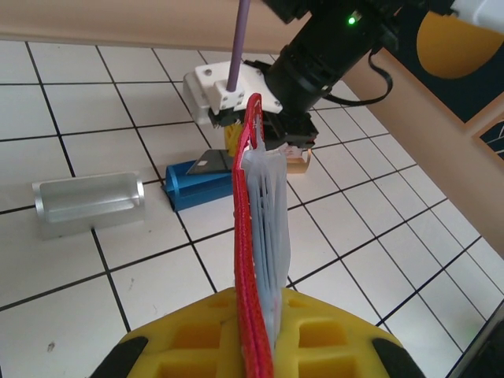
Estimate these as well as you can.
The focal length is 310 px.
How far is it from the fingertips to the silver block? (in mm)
307
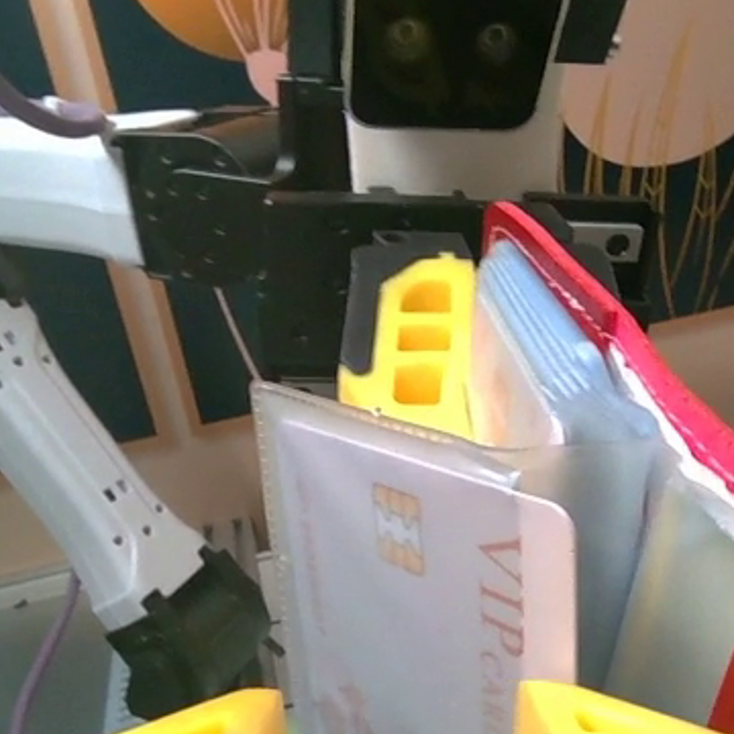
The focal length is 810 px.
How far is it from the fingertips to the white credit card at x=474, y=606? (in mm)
16
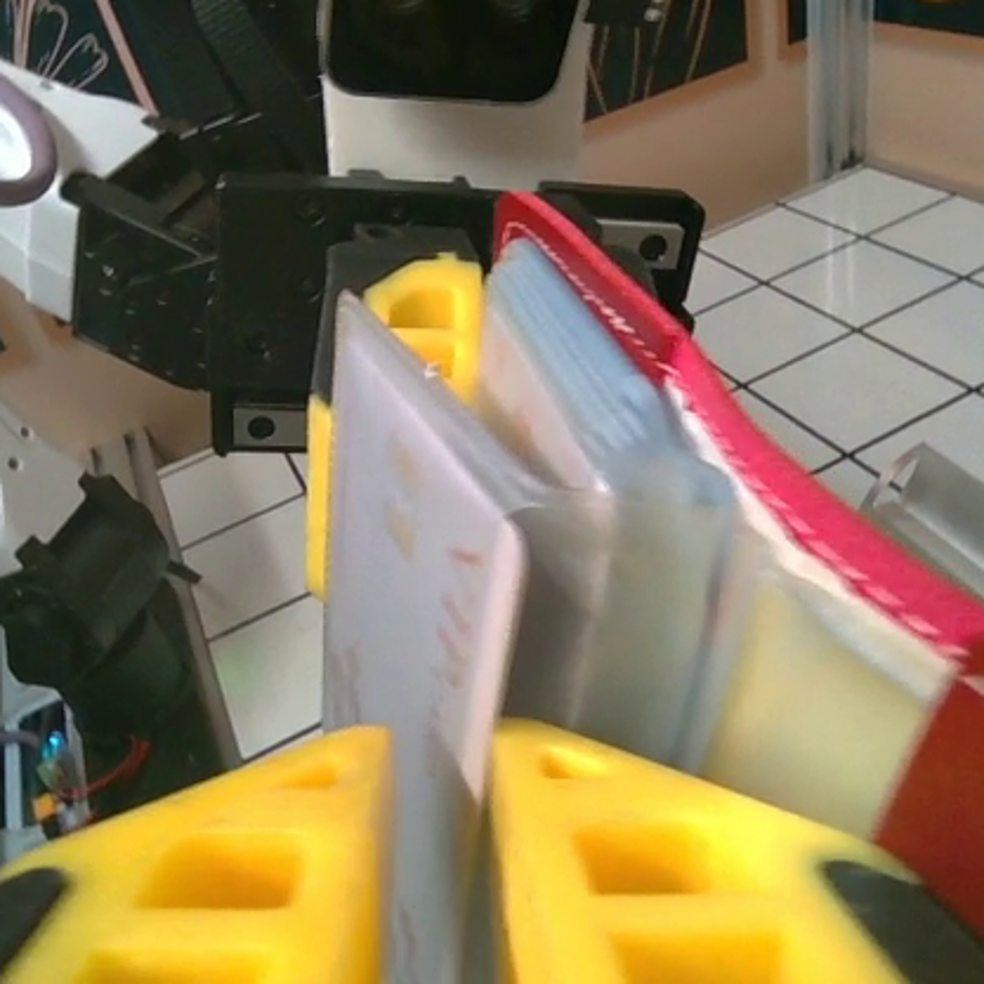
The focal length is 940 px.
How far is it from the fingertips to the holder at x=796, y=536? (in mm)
44
